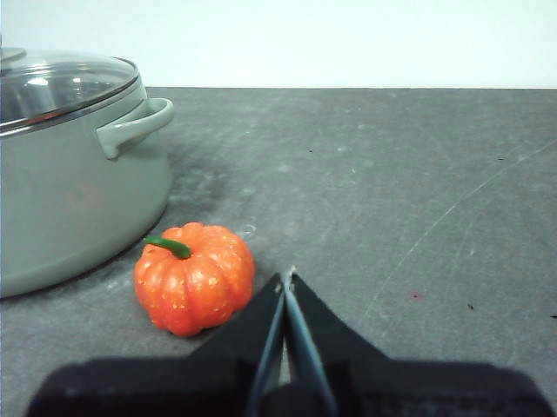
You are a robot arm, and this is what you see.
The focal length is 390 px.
With col = int(2 * x / width), which index would the pot at x=85, y=173 get, column 0 or column 1?
column 0
Would a small pan to the left move the pot at x=85, y=173 closer to the edge of the picture?
no
If this photo were rotated 180 degrees, would the pumpkin end up left of centre?
no
